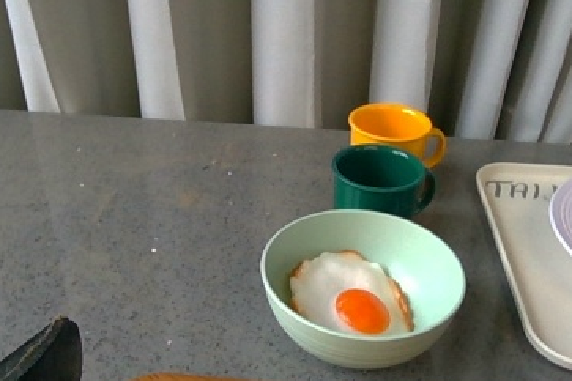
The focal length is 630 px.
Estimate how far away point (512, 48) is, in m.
0.636
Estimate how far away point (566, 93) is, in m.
0.660
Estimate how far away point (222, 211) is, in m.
0.562
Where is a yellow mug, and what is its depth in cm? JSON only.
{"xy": [396, 125], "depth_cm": 61.2}
